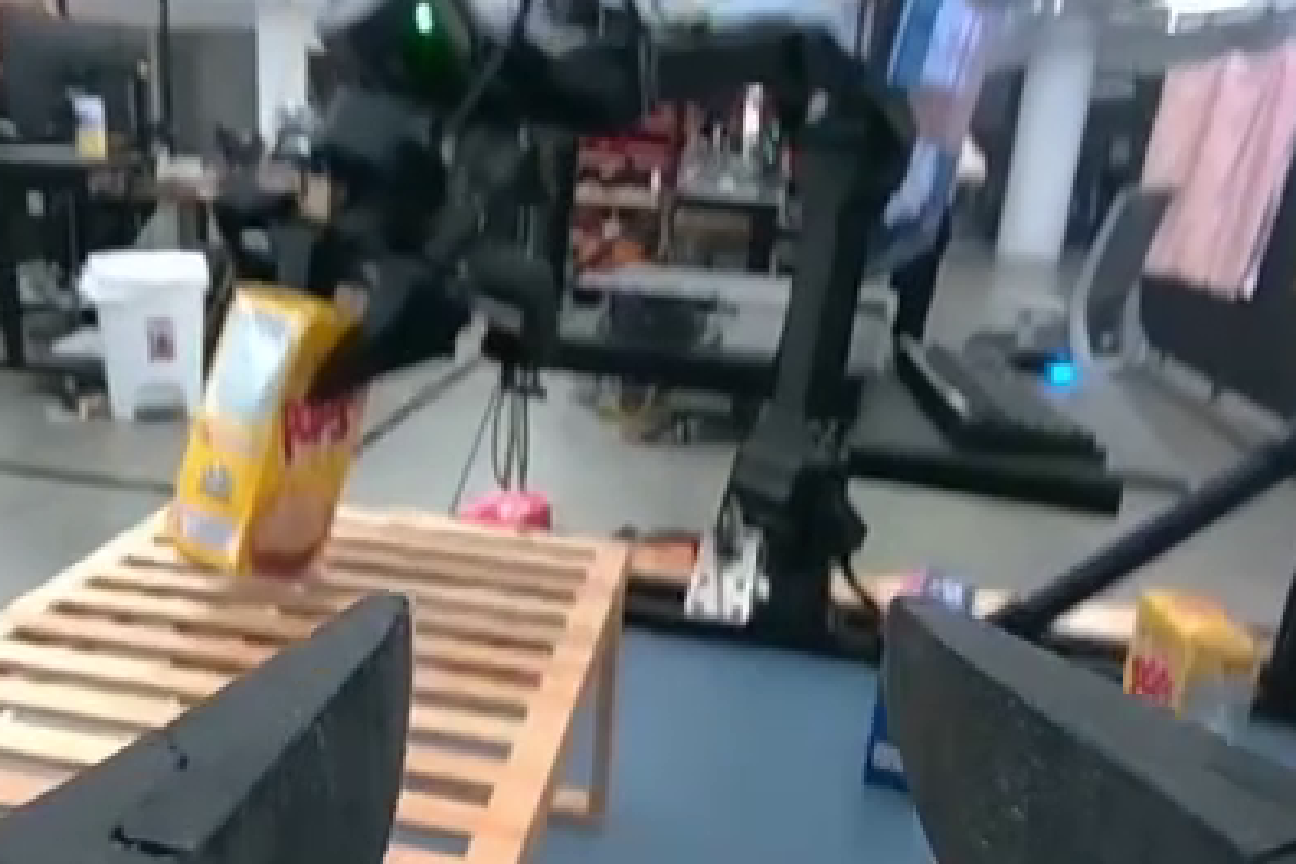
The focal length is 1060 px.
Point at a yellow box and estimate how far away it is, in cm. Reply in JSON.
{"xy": [273, 440], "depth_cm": 46.0}
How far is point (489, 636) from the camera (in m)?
0.465
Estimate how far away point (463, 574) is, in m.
0.523
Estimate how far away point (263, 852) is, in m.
0.067
